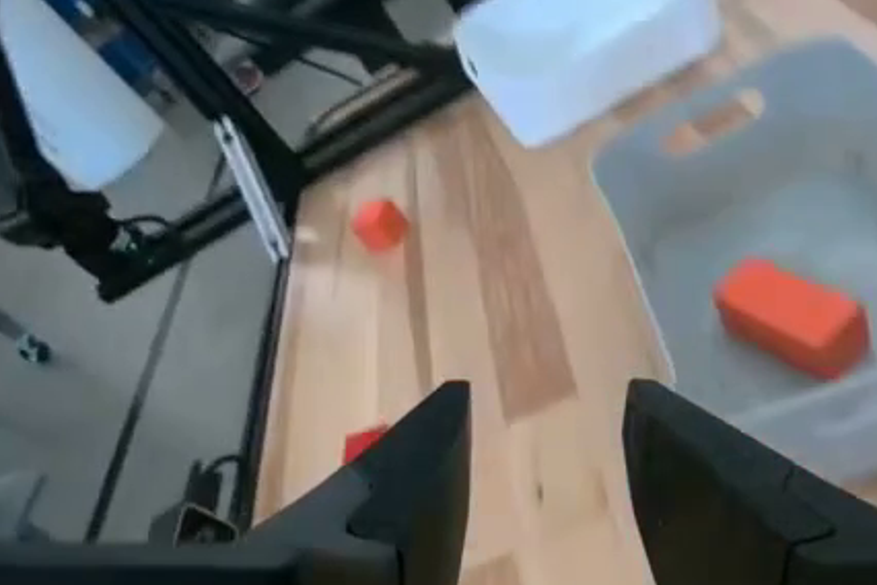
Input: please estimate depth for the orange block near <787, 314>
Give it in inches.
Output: ~11.6 inches.
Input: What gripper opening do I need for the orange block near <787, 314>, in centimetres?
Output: ~3.6 centimetres.
